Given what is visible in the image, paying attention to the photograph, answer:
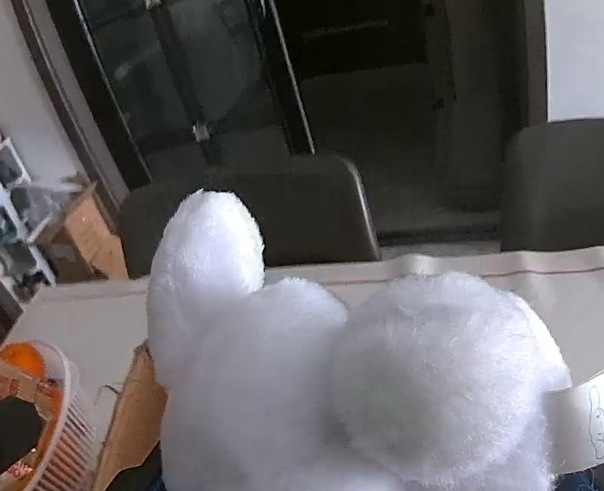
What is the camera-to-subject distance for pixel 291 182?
565 mm

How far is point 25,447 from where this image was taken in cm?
12.1

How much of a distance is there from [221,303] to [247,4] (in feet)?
4.47

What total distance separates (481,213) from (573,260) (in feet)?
4.25

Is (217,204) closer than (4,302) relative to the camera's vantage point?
Yes

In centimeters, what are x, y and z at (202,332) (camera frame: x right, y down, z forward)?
(-2.4, 2.0, 10.8)

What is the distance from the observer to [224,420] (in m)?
0.08

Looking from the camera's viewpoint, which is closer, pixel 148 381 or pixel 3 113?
pixel 148 381

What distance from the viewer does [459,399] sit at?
0.07 m

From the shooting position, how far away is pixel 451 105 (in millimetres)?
1482

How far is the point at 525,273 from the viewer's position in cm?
47.4

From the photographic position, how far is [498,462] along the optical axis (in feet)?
0.22

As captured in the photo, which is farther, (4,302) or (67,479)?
(4,302)

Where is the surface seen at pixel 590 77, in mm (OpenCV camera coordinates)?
(763, -483, 1058)

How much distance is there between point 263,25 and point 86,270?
3.648ft

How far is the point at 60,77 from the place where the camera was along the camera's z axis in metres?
1.44

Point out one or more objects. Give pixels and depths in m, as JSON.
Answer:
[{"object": "white plush toy", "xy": [356, 430], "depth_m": 0.072}]

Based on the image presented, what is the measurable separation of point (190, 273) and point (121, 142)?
5.715ft
